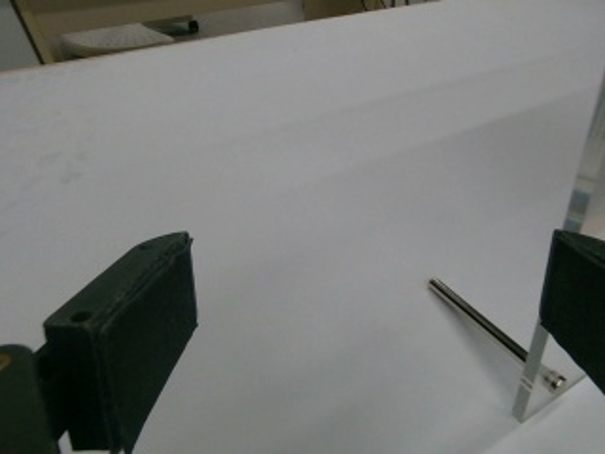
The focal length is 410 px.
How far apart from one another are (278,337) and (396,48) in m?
0.340

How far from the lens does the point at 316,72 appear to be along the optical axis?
0.371 m

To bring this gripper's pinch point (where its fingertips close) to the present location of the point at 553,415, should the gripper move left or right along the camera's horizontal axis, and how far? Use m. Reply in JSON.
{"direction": "right", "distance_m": 0.083}

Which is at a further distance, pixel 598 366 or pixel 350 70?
pixel 350 70

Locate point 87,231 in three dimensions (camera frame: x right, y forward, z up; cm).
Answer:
(-11.8, 23.2, -0.3)

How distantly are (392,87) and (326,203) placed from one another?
0.162 metres

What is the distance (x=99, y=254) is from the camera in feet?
0.725

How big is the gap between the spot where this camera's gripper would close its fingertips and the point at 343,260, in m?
0.103

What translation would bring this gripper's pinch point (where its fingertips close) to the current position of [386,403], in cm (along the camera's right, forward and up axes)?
(1.8, 4.8, -6.3)

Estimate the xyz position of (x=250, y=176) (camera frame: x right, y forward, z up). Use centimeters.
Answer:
(-3.3, 26.5, 3.2)

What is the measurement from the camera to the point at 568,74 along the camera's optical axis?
0.369 metres

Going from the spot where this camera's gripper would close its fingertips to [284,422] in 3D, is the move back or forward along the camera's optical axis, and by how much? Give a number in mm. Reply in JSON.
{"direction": "forward", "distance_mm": 45}

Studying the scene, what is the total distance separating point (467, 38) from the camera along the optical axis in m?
0.430

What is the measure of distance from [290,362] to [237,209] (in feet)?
0.334

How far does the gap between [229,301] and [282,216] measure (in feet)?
0.206

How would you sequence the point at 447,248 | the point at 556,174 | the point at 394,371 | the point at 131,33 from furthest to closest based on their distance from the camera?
the point at 131,33, the point at 556,174, the point at 447,248, the point at 394,371

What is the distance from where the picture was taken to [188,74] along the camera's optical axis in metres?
0.370

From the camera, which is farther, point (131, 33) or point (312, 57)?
point (131, 33)

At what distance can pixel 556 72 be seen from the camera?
374 millimetres

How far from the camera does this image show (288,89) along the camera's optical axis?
0.348 m

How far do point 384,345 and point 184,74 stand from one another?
302 mm

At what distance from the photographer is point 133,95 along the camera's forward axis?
1.128 ft

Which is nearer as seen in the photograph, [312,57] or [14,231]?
[14,231]

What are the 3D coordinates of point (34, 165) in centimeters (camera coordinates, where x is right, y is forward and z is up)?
(-17.5, 27.7, 4.0)

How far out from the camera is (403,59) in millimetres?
391

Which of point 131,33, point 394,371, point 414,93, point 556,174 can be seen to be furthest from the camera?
point 131,33

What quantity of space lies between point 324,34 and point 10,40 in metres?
1.095
